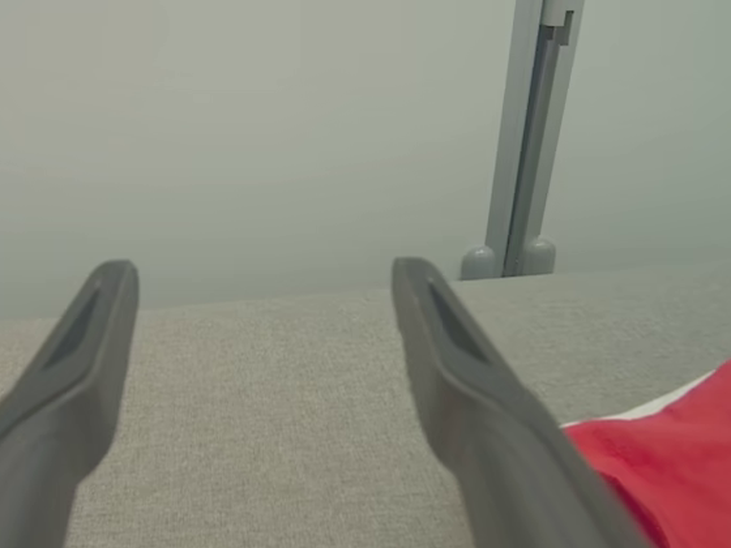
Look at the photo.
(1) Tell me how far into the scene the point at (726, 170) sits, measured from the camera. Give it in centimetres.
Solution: Depth: 79.8 centimetres.
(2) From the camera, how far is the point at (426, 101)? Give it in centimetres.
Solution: I'd say 66.6 centimetres.
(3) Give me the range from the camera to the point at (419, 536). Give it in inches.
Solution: Roughly 10.2 inches.
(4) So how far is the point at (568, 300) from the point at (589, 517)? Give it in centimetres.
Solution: The distance is about 39.2 centimetres.
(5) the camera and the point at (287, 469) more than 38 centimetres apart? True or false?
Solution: False.
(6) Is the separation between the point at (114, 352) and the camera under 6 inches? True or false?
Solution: True.
